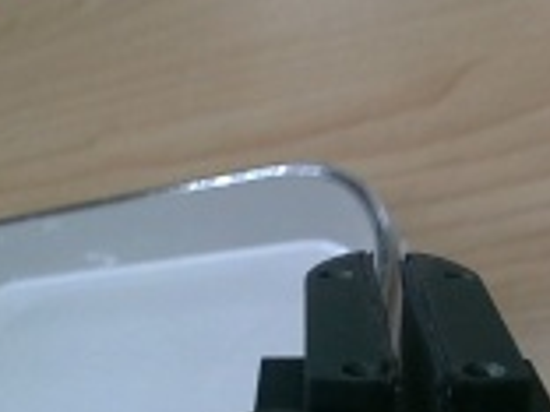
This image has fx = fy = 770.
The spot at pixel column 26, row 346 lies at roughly 21.1 centimeters from the camera.
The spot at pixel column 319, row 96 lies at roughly 23.0 centimeters from the camera.
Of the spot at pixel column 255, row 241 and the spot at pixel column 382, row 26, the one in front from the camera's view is the spot at pixel column 255, row 241.
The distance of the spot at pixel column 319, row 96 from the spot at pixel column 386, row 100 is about 2.3 centimeters.
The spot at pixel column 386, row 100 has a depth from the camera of 21.6 centimeters.
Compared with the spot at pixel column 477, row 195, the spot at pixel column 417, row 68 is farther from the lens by 3.8 centimeters.
